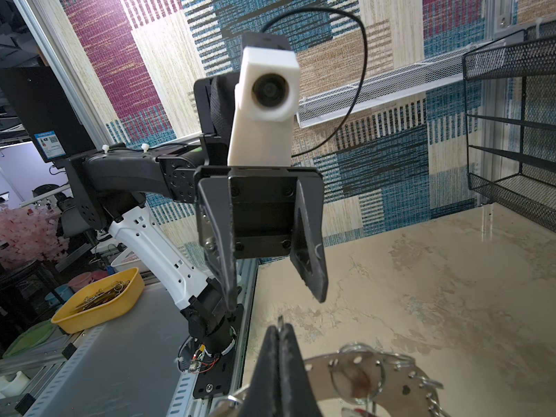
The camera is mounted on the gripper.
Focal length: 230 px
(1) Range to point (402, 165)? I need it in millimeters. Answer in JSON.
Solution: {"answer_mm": 681}
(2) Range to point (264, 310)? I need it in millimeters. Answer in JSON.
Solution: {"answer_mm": 575}
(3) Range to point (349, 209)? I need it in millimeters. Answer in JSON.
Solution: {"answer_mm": 739}
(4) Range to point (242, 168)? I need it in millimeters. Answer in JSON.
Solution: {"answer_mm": 184}
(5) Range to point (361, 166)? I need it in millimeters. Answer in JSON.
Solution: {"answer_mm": 687}
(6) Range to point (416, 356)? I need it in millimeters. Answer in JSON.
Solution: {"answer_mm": 386}
